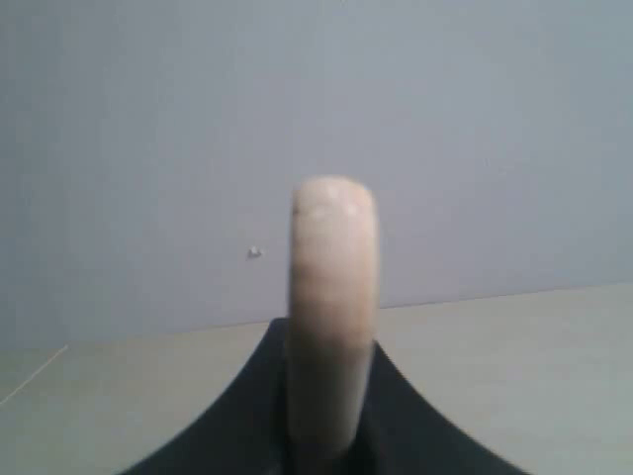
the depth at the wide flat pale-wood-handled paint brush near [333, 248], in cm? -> Estimated at 6.8 centimetres.
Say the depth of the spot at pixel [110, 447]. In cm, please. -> Around 63.7 centimetres.
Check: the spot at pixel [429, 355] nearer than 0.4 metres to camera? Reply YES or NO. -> NO.
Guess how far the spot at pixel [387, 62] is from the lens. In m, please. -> The camera is 0.546 metres from the spot at pixel [387, 62].
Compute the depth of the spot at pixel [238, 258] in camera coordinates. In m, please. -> 0.744 metres.
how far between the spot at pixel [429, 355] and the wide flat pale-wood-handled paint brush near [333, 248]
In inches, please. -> 21.7 inches or so.
